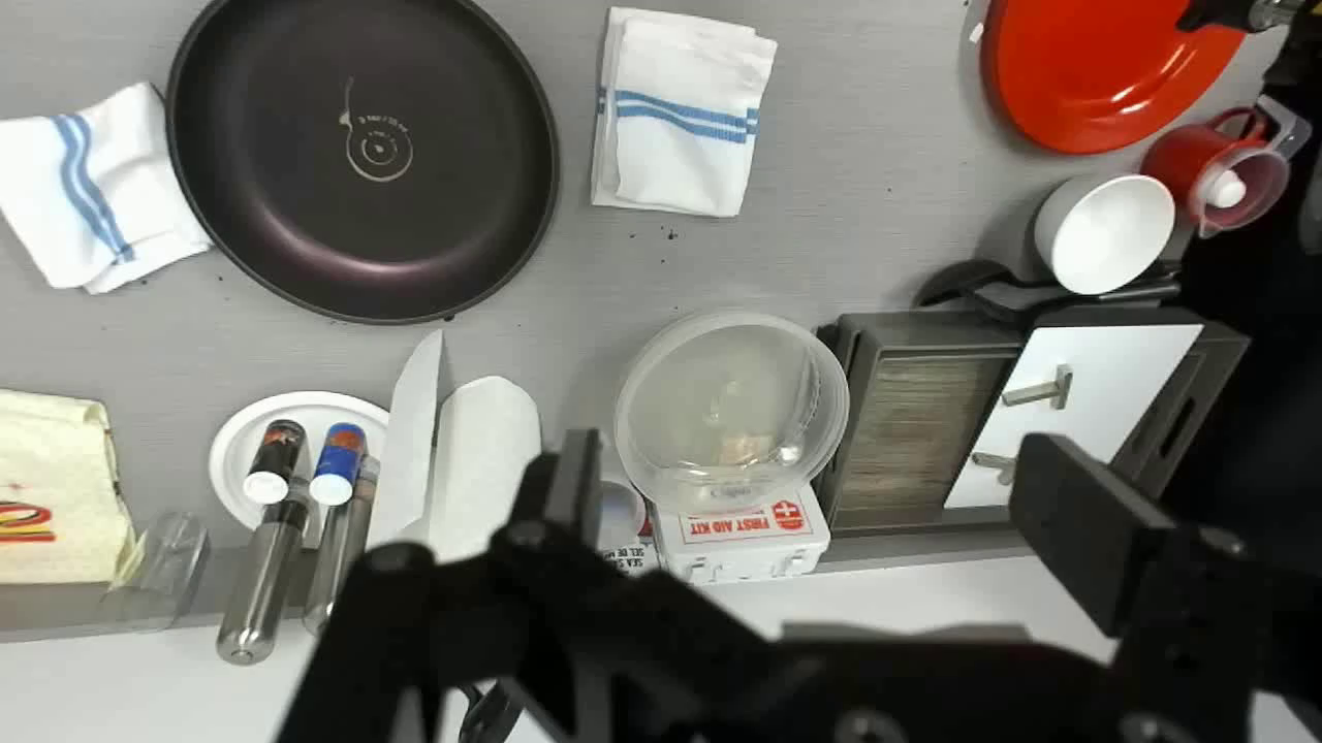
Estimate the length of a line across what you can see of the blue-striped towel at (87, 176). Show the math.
Real size ≈ 15.0 cm
Edges: (66, 114), (124, 283)
Apparent size = √((124 − 66)² + (283 − 114)²) = 179 px
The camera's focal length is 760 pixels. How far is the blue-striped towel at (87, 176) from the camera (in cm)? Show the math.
Depth = focal length × real size ÷ apparent size = 760 × 15.0 ÷ 179 = 63.7 cm
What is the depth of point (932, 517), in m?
0.972
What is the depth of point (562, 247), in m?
0.763
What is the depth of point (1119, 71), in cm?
73.9
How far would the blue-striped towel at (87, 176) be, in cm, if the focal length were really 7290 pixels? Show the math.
Depth = focal length × real size ÷ apparent size = 7290 × 15.0 ÷ 179 = 610.9 cm
